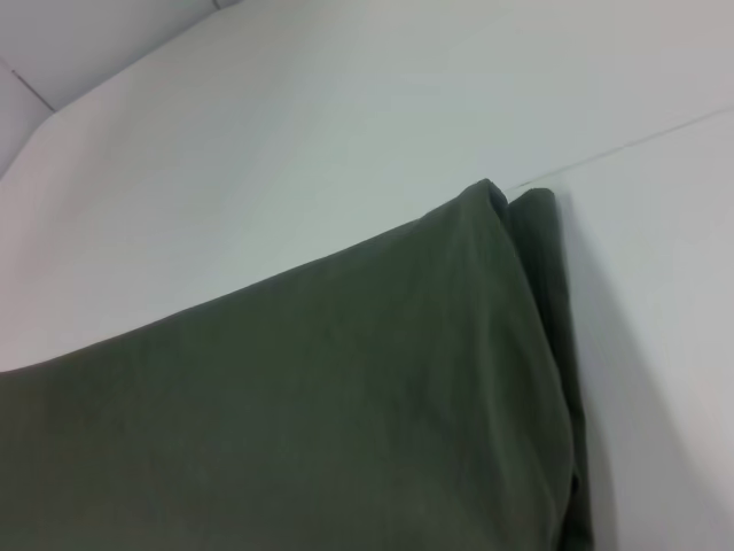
The picture puts pixel column 302, row 512 at a depth of 12 in.
Measured from the camera, pixel column 255, row 486 is 13 in away.
The estimated depth of pixel column 521, row 303 from the camera is 12 in.
Given pixel column 174, row 127 and pixel column 133, row 96, the farther one from the lens is pixel column 133, row 96.
Of pixel column 115, row 474 and pixel column 586, row 333, the one farther from the camera is pixel column 115, row 474.
The real-world distance between pixel column 586, row 333 and pixel column 115, row 474 is approximately 11 in.
